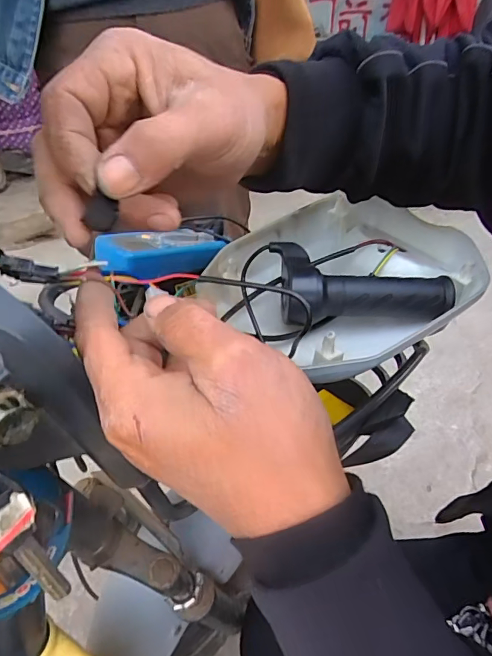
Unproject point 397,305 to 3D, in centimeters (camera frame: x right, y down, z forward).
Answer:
(12.0, -1.7, 35.6)

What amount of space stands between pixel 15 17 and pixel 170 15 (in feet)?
0.671

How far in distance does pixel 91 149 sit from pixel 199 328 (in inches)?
3.53

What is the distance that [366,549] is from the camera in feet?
0.498

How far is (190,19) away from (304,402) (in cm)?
66.1

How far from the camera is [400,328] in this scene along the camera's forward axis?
37.2cm

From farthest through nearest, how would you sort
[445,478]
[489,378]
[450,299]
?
[489,378] → [445,478] → [450,299]

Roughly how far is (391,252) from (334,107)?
0.513ft

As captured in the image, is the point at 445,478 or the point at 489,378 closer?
the point at 445,478

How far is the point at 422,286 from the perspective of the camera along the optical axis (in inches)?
14.21

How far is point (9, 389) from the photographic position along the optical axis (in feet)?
0.601

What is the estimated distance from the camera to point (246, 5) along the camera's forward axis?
0.665m

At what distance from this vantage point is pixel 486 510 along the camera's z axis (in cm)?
50.0

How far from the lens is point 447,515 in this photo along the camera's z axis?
0.584 meters

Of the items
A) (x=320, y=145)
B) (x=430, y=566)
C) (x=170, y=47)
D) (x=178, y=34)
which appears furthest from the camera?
(x=178, y=34)

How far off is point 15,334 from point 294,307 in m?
0.224

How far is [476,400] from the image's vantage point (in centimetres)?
116.7

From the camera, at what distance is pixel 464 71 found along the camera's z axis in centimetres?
31.5

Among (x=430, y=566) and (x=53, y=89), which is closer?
(x=53, y=89)

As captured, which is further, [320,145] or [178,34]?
[178,34]

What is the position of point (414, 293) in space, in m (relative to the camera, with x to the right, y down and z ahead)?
(0.134, -0.027, 0.356)

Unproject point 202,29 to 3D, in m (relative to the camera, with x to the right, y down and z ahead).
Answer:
(-0.062, -0.431, 0.650)

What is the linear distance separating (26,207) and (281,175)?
2.598 meters
